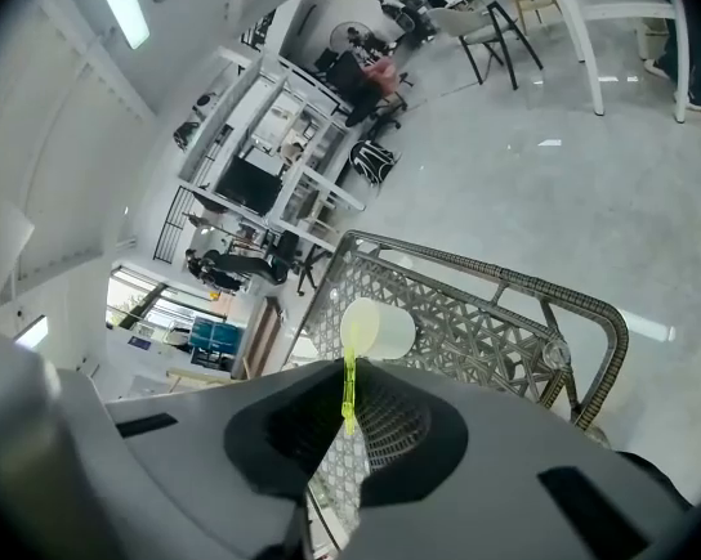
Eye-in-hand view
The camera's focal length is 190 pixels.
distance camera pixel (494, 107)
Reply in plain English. Approximately 0.90 m.
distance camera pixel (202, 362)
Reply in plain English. Approximately 3.24 m.
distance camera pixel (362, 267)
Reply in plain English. Approximately 0.49 m.
